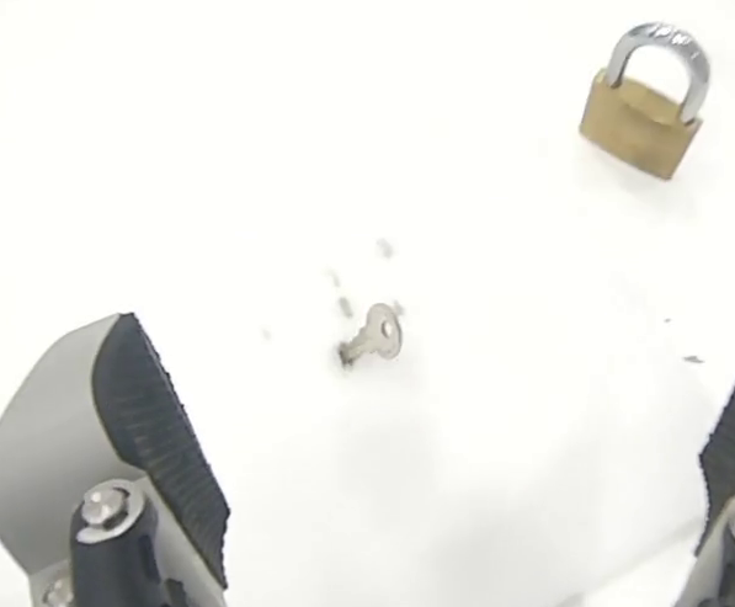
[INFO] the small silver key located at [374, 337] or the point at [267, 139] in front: The small silver key located at [374, 337]
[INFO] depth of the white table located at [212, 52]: 29.3 cm
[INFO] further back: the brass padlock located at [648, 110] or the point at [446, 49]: The point at [446, 49]
